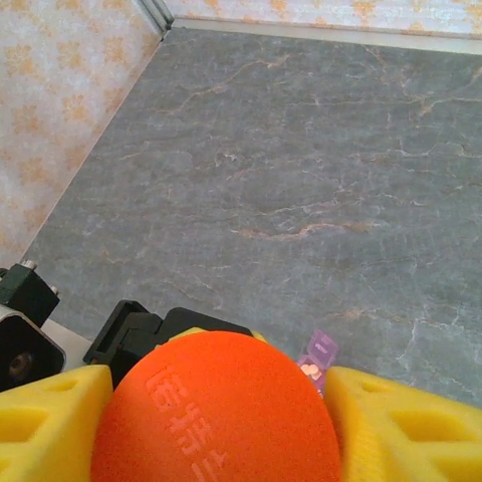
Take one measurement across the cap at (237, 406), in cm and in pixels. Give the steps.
Actual size ~ 4.4 cm
Endpoints: (107, 406), (324, 406)
Size in pixels = 324 - 107 = 217 px
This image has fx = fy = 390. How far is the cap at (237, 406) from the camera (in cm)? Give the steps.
Depth = focal length * actual size / size in pixels = 390 * 4.4 / 217 = 7.9 cm
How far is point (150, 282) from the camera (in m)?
0.548
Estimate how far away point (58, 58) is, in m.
0.695
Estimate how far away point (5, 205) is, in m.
0.717
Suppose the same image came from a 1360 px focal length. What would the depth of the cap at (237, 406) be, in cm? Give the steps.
Depth = focal length * actual size / size in pixels = 1360 * 4.4 / 217 = 27.6 cm
